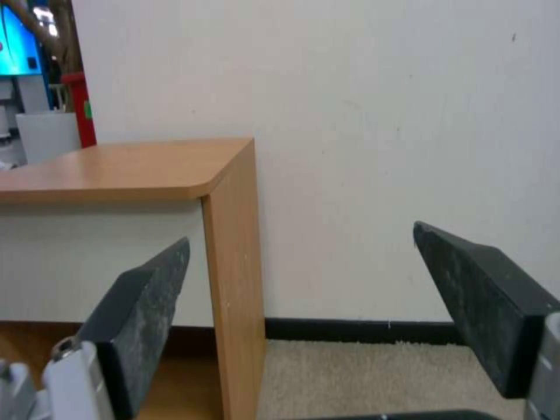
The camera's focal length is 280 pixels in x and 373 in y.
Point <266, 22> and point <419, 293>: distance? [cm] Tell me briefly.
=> Point <266, 22> and point <419, 293> sit about 65.0 cm from each other.
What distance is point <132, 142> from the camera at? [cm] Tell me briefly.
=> Point <132, 142> is at a depth of 73.0 cm.
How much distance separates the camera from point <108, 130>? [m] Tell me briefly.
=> The z-distance from the camera to point <108, 130> is 0.726 m.
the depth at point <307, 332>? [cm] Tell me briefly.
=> Measured from the camera, point <307, 332> is 82.7 cm away.
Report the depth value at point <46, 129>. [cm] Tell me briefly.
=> The range from the camera to point <46, 129> is 96.1 cm.
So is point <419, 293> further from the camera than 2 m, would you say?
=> no
